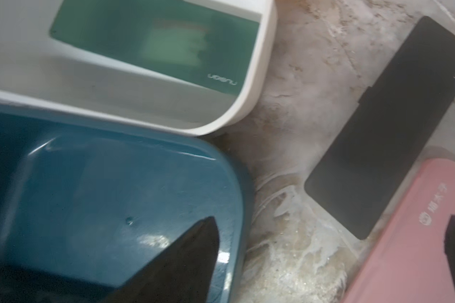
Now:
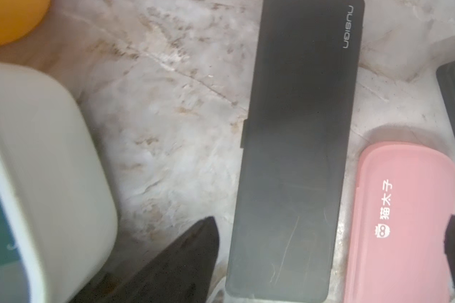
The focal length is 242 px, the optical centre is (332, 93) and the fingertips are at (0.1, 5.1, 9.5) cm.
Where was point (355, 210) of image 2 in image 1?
[408, 193]
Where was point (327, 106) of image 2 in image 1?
[426, 108]
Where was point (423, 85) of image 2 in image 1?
out of view
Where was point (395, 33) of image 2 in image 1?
out of view
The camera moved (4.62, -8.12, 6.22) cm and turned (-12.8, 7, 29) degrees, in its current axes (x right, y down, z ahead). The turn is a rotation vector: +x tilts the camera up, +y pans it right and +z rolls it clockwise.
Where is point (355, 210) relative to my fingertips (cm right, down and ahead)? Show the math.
Same point in image 1: (408, 193)
Lens distortion: small
Without the rotation = (408, 193) rotated by (12.8, -7, -29) degrees = (398, 96)
Shift in y = 96 − 210 = -114 px
Pixels from centre = 96 − 93 = 3 px
Depth = (focal length × move down − pixels from centre × move ahead) / shift = (242 × (-8.12) − 3 × 6.22) / (-114) = (-1965.04 − 18.66) / (-114) = -1983.7 / (-114) = 17.4 cm
Right of the camera ≈ 1.7 cm
Down from the camera ≈ 7.9 cm
From the fingertips = (right, down, depth) − fingertips = (1.7, 7.9, 17.4) − (0.1, 5.1, 9.5) = (1.6, 2.8, 7.9) cm
Between the fingers? no
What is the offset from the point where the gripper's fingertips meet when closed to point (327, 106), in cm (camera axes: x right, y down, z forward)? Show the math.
Same point in image 1: (426, 108)
Lens distortion: small
Without the rotation = (426, 108) rotated by (12.8, -7, -29) degrees = (379, 16)
Shift in y = 16 − 106 = -90 px
Pixels from centre = 16 − 93 = -77 px
Depth = (focal length × move down − pixels from centre × move ahead) / shift = (242 × (-8.12) − (-77) × 6.22) / (-90) = (-1965.04 − (-478.94)) / (-90) = -1486.1 / (-90) = 16.5 cm
Right of the camera = (x − centre x) × depth / focal length = (327 − 332) × 16.5 / 242 = -0.3 cm
Down from the camera = (y − centre y) × depth / focal length = (106 − 93) × 16.5 / 242 = 0.9 cm
From the fingertips = (right, down, depth) − fingertips = (-0.3, 0.9, 16.5) − (0.1, 5.1, 9.5) = (-0.4, -4.2, 7.0) cm
Between the fingers? no
